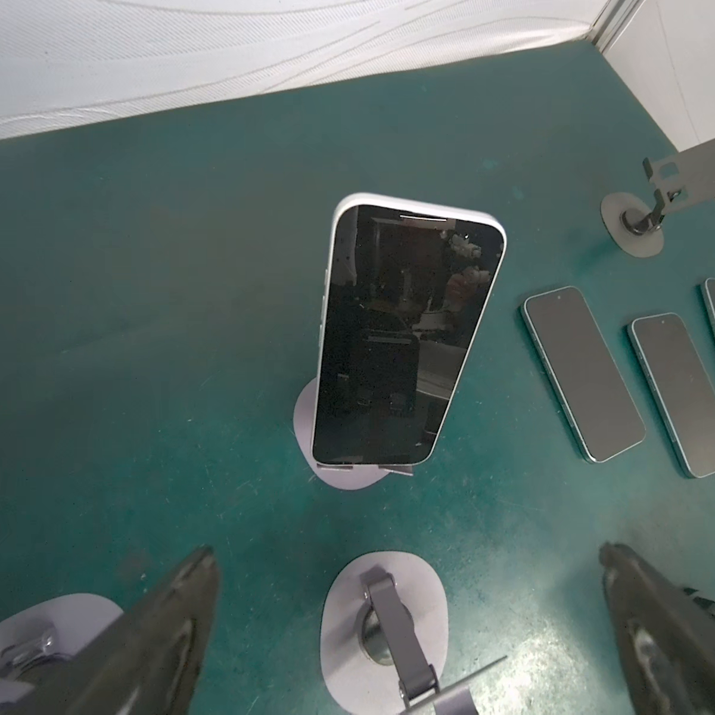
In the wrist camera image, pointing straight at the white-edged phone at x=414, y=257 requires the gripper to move up.
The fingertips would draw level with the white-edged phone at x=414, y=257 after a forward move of 9.4 cm.
